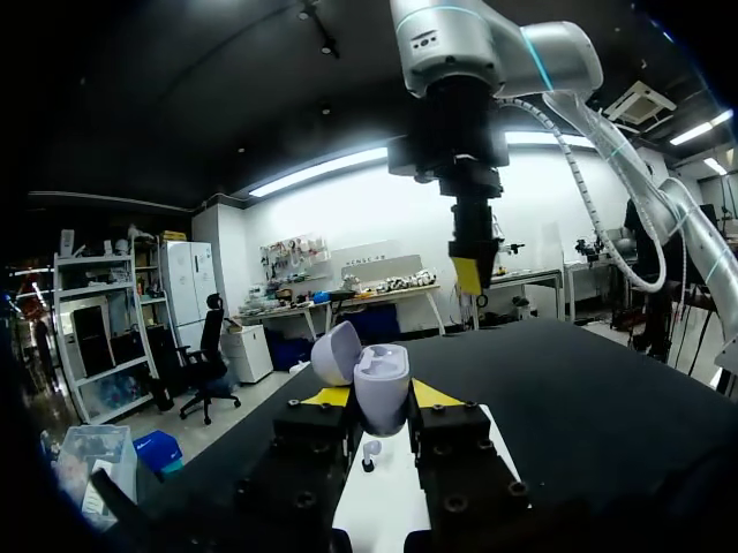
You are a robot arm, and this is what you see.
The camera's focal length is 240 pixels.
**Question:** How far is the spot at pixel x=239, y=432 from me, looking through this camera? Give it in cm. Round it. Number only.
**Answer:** 28

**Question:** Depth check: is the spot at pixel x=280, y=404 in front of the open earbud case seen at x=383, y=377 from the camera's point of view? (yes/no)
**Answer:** No

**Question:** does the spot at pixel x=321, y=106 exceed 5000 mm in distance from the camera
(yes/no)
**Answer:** No

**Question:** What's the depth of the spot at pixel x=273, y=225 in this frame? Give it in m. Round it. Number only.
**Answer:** 3.43

